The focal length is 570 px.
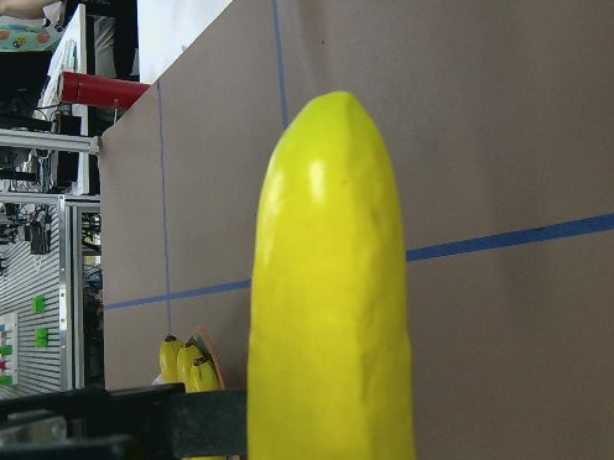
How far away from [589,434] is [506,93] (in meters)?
0.245

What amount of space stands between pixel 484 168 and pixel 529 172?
39 mm

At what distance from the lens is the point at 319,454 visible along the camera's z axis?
0.410 ft

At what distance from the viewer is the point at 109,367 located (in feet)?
4.123

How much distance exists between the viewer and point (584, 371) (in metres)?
0.388

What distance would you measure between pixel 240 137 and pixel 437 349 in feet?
1.352

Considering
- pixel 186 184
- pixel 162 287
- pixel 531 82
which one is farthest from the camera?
pixel 162 287

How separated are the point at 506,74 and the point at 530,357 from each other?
0.691 ft

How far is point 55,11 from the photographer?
2.479 meters

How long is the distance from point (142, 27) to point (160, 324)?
0.792m

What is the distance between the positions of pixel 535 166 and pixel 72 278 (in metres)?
1.640

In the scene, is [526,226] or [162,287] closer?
[526,226]

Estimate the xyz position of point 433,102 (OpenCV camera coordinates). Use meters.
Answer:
(0.109, -0.111, 0.492)

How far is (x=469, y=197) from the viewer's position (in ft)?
1.518

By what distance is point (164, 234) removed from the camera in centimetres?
99.9

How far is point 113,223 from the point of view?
4.083ft

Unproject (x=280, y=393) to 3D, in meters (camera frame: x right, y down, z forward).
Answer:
(-0.006, 0.037, 0.131)

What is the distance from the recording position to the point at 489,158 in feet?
1.465

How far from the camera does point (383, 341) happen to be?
13.0 centimetres

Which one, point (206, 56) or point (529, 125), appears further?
point (206, 56)

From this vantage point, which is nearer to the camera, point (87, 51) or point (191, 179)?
point (191, 179)

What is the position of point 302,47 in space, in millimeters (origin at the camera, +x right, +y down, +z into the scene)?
(-5, -212, 653)

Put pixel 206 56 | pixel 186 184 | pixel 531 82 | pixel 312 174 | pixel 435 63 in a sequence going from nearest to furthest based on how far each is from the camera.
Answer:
pixel 312 174
pixel 531 82
pixel 435 63
pixel 206 56
pixel 186 184
